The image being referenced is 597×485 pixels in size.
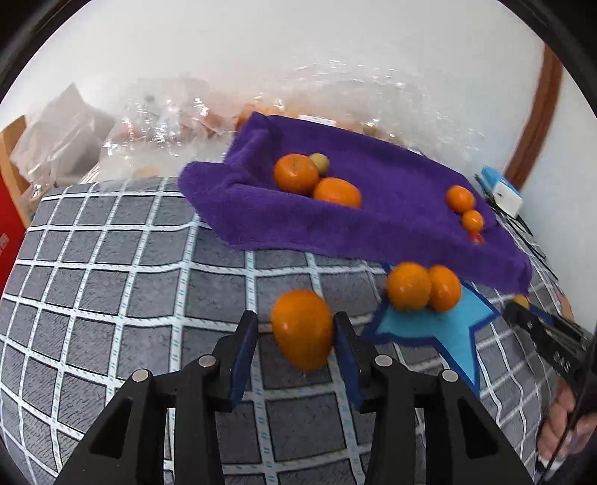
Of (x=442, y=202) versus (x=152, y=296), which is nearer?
(x=152, y=296)

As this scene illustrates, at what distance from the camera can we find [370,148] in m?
0.287

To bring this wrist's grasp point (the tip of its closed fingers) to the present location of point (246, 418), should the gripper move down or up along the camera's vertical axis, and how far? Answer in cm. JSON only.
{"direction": "down", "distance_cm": 4.1}

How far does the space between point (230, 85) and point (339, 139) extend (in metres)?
0.243

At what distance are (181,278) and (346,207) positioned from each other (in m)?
0.114

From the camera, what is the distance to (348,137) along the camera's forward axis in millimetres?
281

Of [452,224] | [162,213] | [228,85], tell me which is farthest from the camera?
[228,85]

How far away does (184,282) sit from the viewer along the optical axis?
128 millimetres

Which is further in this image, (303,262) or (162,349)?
(303,262)

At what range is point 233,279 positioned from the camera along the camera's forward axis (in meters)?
0.140

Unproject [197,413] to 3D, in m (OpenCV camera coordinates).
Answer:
(-0.028, 0.044, 0.050)

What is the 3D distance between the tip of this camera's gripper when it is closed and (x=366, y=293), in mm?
53

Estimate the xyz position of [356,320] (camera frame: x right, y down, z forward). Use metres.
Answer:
(0.038, 0.038, 0.135)

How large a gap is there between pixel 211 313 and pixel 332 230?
3.64 inches

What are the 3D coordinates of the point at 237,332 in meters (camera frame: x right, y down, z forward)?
(-0.025, 0.032, 0.094)

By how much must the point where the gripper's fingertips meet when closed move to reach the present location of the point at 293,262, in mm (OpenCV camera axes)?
(0, -33, 26)

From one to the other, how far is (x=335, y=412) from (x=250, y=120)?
270 mm

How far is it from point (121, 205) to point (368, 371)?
8.52 inches

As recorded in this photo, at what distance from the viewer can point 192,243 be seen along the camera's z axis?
0.485ft

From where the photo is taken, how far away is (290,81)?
0.284 metres

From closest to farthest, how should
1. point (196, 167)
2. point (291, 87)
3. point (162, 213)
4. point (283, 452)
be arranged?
1. point (283, 452)
2. point (196, 167)
3. point (162, 213)
4. point (291, 87)

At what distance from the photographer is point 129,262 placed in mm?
130

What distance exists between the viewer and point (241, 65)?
0.296 meters

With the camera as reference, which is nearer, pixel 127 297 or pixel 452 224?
pixel 127 297

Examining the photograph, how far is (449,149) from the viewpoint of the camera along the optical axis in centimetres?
35.2

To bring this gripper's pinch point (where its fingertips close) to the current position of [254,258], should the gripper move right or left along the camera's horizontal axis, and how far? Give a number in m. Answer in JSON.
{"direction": "left", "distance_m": 0.027}

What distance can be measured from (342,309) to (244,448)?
3.89 inches
